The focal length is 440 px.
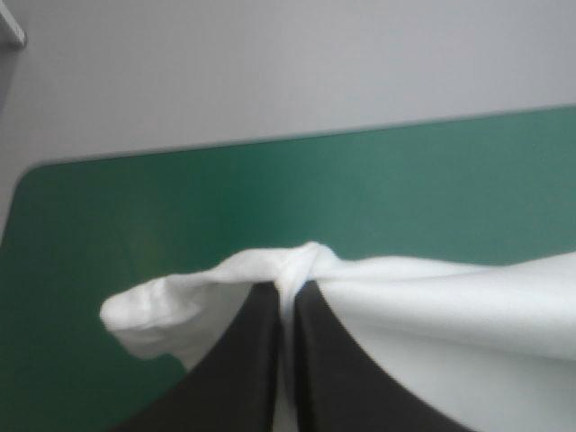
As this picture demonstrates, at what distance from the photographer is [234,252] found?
1.561ft

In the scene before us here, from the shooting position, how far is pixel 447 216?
472mm

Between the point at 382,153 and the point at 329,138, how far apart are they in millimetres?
65

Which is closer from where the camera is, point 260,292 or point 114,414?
point 260,292

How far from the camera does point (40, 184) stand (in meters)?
0.543

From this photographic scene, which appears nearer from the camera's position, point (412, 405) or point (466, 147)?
point (412, 405)

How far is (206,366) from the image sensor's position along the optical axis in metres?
0.076

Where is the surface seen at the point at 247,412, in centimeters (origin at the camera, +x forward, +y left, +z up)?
(6.2, 0.5, -3.0)

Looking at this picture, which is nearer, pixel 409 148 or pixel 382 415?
pixel 382 415

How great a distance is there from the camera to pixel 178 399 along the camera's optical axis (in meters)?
0.066

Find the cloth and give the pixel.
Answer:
(432, 306)

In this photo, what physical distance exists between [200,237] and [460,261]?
27.2 cm

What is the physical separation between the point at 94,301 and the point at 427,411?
0.466 meters

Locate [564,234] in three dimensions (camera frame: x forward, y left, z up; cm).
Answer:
(45.1, -28.1, -4.1)

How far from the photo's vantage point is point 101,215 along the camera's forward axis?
0.514 metres

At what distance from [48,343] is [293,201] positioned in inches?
11.36

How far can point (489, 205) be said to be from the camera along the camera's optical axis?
473mm

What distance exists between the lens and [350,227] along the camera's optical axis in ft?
1.564
